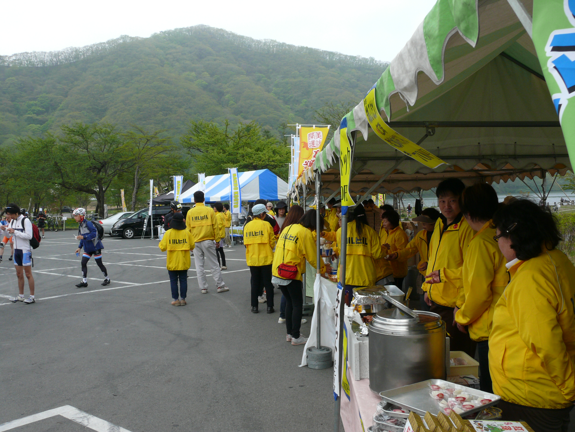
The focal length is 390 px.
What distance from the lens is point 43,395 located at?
13.5 feet

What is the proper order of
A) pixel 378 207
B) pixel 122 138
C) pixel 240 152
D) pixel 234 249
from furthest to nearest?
pixel 122 138, pixel 240 152, pixel 234 249, pixel 378 207

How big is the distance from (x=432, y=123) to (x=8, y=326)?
732cm

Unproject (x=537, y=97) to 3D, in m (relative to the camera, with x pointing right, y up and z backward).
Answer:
(2.50, 1.18, -3.89)

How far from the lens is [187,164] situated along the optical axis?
48000 millimetres

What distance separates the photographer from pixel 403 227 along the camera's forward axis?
8.84 metres

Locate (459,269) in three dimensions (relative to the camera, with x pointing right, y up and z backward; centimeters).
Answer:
(129, -40, -291)

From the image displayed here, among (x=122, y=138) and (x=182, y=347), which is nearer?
(x=182, y=347)

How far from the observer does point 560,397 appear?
65.7 inches

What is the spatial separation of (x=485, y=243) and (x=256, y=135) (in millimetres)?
37798

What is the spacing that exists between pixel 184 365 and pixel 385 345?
11.7 feet

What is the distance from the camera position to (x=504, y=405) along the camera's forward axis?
70.4 inches

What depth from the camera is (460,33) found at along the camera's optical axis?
45.6 inches

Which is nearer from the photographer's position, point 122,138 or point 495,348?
point 495,348

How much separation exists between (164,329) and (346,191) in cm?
471

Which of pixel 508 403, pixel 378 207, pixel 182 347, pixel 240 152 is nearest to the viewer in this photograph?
pixel 508 403

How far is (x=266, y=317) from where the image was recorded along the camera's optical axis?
268 inches

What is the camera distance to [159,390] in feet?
13.7

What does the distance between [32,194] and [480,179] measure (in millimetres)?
42882

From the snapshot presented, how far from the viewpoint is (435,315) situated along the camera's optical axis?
213 centimetres

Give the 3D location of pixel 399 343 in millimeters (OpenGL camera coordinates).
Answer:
(560, -639, -1947)

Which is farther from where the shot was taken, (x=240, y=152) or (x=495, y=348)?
(x=240, y=152)

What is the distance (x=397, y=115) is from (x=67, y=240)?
2600 centimetres
